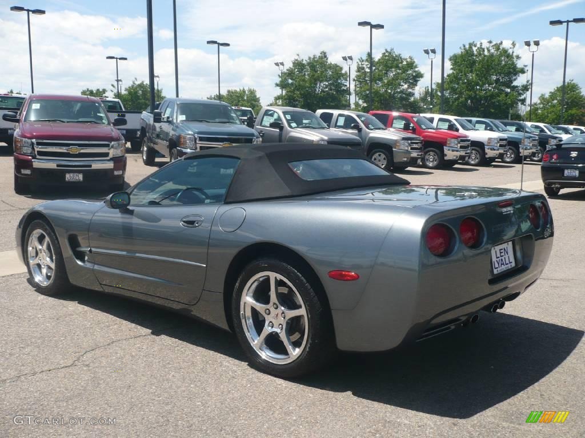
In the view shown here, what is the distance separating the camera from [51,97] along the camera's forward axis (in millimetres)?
13539

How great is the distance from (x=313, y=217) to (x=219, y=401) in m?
1.13

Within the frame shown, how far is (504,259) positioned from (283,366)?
4.77 feet

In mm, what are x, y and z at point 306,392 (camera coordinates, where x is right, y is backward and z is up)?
(78, -3557, -964)

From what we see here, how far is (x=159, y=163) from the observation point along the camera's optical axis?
20.2m

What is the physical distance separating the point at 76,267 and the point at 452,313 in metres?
3.13

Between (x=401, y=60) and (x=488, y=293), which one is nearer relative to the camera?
(x=488, y=293)

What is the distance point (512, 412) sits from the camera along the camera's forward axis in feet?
10.7

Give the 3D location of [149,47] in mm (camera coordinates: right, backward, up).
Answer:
(-4846, -21828, 5856)

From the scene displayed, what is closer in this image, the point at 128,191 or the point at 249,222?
the point at 249,222

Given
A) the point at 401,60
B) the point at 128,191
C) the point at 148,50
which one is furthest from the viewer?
the point at 401,60

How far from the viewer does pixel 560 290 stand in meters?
5.86

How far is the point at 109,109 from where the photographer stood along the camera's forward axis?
23.7m

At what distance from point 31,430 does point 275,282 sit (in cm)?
148

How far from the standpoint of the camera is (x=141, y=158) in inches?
864

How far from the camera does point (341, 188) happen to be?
4352 millimetres

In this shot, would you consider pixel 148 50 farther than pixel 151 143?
Yes

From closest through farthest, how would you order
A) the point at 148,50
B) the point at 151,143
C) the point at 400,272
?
the point at 400,272
the point at 151,143
the point at 148,50

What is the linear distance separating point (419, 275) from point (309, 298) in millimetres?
644

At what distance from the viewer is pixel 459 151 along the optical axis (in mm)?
21969

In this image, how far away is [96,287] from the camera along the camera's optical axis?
16.6 ft

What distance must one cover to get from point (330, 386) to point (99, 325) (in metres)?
2.01

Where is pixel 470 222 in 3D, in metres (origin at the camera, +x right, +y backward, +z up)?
(0.99, -3.58, -0.02)
